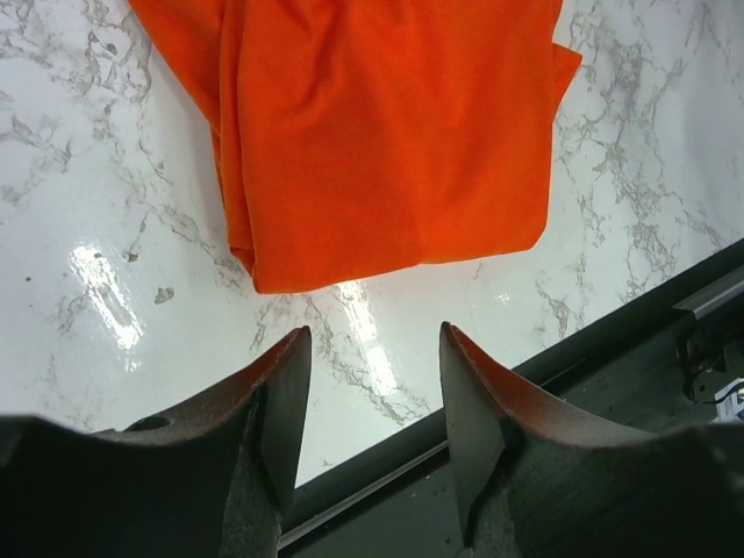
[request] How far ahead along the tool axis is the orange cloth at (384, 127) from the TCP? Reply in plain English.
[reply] For the fingertips to be even with the orange cloth, the arm must advance 11.7 cm.
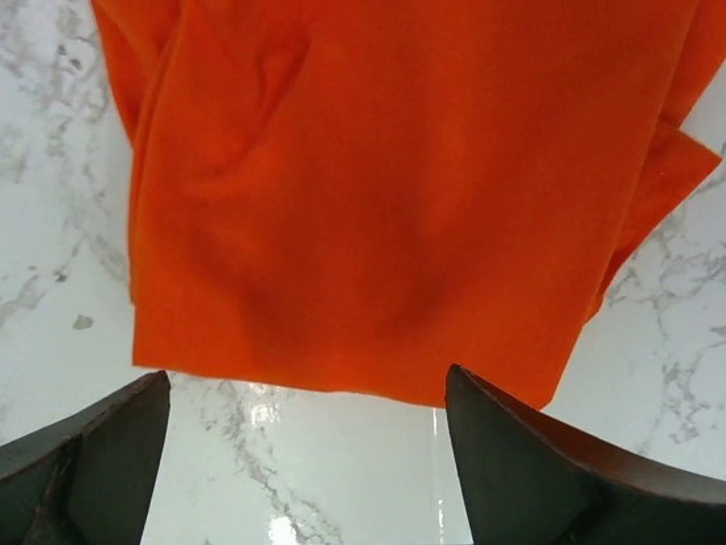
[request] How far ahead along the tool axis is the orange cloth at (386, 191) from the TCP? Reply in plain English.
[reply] For the fingertips to be even with the orange cloth, the arm must advance 7.6 cm.
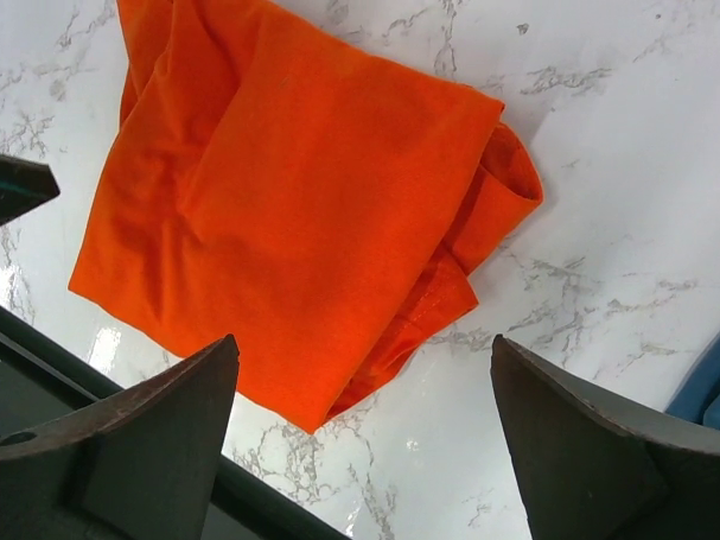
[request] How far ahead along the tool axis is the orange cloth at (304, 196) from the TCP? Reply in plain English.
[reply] For the fingertips to be even with the orange cloth, the arm must advance 10.0 cm.
